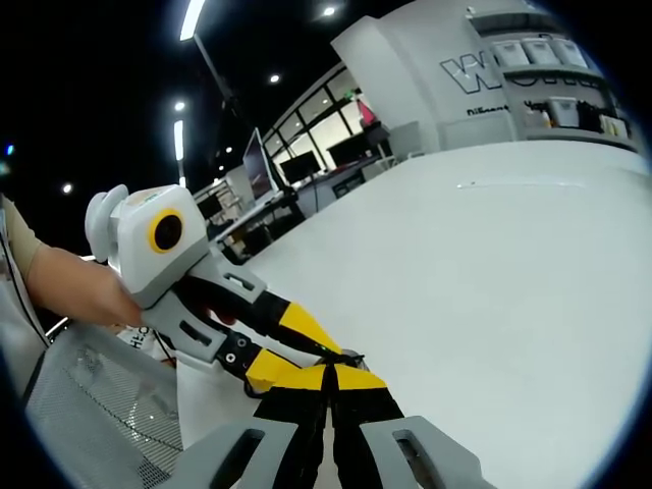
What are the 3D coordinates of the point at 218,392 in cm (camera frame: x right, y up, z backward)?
(-11.5, -14.0, -17.2)

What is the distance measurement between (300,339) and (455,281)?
0.144 meters

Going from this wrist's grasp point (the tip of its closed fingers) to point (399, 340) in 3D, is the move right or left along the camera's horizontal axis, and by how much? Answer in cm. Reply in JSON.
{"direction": "right", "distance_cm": 5.1}

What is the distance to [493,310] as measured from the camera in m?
0.124

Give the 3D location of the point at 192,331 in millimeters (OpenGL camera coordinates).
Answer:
(-87, -46, -112)

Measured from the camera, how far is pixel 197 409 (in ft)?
0.513

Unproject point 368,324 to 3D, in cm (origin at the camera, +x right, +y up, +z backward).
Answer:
(3.5, -5.8, -18.2)

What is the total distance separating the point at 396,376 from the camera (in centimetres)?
12.4

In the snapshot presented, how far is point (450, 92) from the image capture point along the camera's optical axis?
144.5cm

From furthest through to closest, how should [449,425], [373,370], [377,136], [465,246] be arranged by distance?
[377,136], [465,246], [373,370], [449,425]

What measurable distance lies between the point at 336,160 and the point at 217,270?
347.6cm

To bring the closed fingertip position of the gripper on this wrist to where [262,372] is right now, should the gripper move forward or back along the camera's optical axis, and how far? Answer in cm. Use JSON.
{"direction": "back", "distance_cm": 1.9}

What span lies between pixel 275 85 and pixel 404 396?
148.52 inches

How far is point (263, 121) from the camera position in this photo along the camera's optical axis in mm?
3446

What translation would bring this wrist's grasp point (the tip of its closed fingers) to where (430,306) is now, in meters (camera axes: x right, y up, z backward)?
(0.082, 0.022, -0.039)

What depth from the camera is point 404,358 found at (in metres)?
0.135

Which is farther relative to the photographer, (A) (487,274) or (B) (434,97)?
(B) (434,97)

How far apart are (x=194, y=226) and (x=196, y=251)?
1.9 centimetres

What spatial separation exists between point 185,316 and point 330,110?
12.851ft

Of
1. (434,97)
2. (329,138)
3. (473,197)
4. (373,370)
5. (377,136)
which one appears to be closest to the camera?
(373,370)

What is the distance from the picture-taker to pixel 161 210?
9.4 cm

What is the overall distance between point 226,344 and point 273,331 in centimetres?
3.6

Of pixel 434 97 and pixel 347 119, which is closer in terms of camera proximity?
pixel 434 97

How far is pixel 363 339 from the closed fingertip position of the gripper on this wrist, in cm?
5.0

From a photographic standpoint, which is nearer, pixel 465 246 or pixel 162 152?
pixel 465 246

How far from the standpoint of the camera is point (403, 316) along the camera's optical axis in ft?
0.556

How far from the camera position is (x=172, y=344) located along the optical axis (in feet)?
0.335
